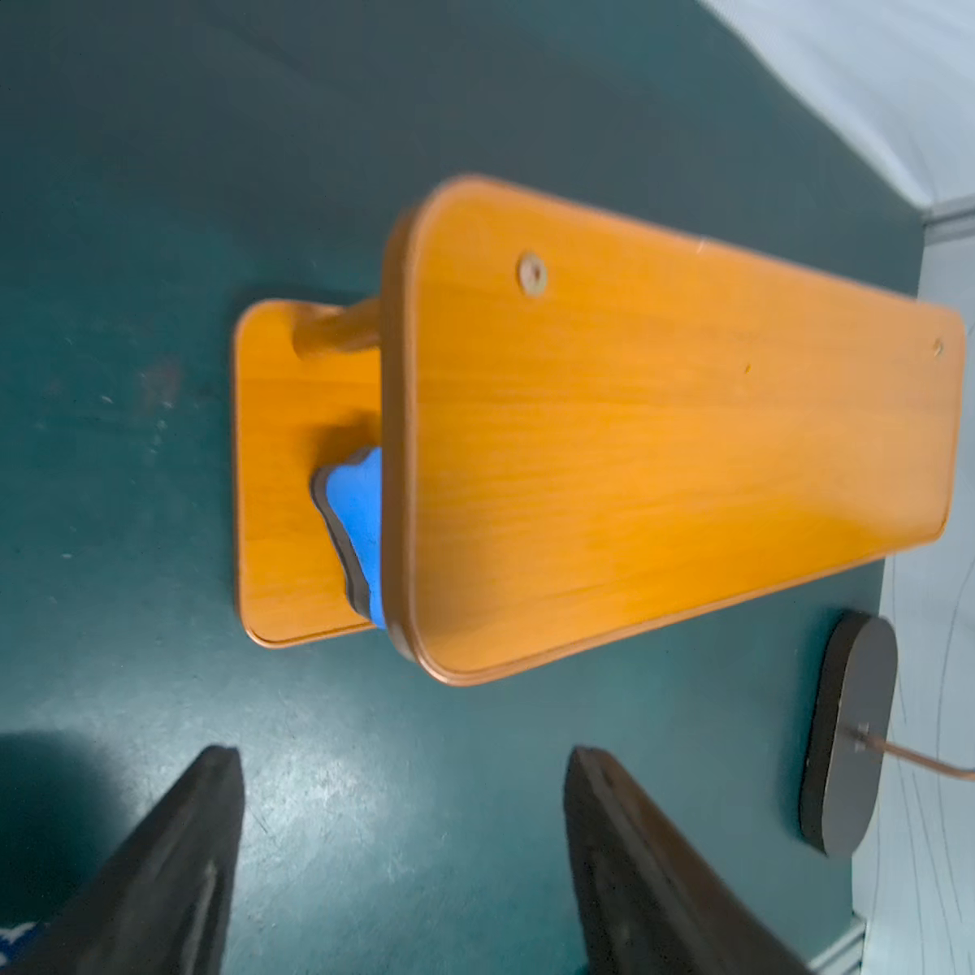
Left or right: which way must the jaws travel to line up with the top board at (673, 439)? Right.
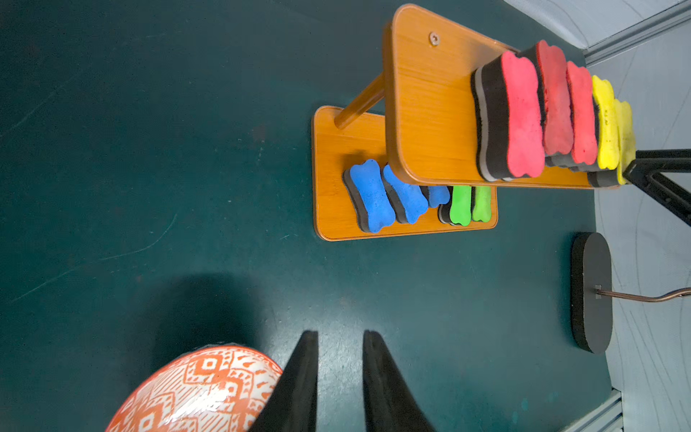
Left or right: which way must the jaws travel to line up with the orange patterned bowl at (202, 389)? Left.
